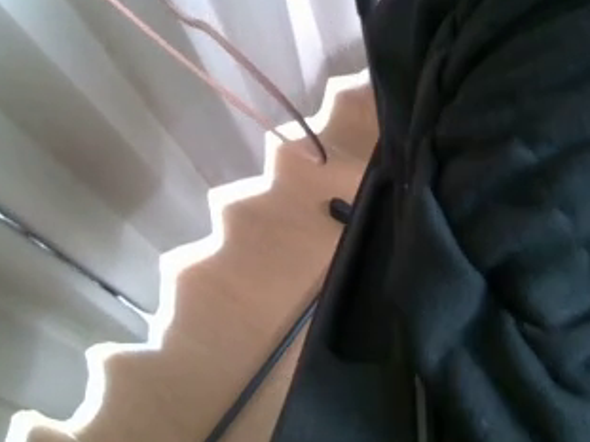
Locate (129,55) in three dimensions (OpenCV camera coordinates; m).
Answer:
(-0.260, -0.268, 1.047)

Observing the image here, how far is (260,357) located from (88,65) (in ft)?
2.31

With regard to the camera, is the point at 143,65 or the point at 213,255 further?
the point at 213,255

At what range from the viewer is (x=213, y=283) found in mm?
1501

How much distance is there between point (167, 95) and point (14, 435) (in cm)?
73.7

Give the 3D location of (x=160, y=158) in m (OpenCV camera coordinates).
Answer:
(-0.252, -0.122, 1.247)

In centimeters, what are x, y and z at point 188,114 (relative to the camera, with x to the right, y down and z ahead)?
(-19.7, -20.4, 122.6)

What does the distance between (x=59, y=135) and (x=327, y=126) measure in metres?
0.75

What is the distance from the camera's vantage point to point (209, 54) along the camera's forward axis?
116.1 centimetres

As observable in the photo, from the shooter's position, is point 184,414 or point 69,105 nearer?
point 69,105

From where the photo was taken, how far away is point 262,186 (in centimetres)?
159.7

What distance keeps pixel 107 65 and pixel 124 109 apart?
9.7 centimetres

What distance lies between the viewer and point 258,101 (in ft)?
4.43

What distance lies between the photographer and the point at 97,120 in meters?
1.08

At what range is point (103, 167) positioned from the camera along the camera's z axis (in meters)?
1.15

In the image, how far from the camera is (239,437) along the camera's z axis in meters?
1.31

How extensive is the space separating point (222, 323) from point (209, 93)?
0.52m

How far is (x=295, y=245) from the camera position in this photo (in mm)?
1498

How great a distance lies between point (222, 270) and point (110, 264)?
0.30 meters

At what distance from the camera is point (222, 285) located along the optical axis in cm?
149.3

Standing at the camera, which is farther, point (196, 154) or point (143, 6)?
point (196, 154)
